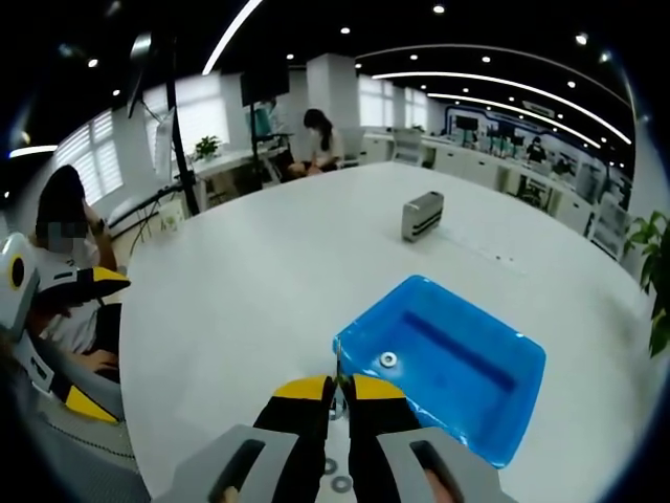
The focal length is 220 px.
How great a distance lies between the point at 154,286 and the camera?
298 millimetres

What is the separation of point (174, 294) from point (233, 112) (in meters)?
4.231

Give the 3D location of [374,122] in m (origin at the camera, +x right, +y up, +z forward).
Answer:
(0.912, 3.639, 4.574)

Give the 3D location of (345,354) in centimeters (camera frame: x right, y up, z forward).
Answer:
(0.6, -6.2, 15.2)

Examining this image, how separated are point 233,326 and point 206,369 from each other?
0.064 m

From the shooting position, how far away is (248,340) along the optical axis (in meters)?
0.223

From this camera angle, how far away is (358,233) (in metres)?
0.402

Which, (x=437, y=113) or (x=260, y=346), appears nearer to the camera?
(x=260, y=346)

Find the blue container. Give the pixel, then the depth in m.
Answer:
(461, 367), 0.181 m

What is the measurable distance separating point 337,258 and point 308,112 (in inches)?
73.76

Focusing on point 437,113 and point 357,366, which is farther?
point 437,113

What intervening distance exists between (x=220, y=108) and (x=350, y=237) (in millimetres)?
4206

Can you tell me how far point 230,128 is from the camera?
10.101ft

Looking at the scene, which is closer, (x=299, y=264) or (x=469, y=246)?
(x=299, y=264)

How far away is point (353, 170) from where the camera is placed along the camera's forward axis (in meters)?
0.833

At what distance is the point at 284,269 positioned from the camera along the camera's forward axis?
32.2 centimetres

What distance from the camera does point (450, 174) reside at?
6.970 feet

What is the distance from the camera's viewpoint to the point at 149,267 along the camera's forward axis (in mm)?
346
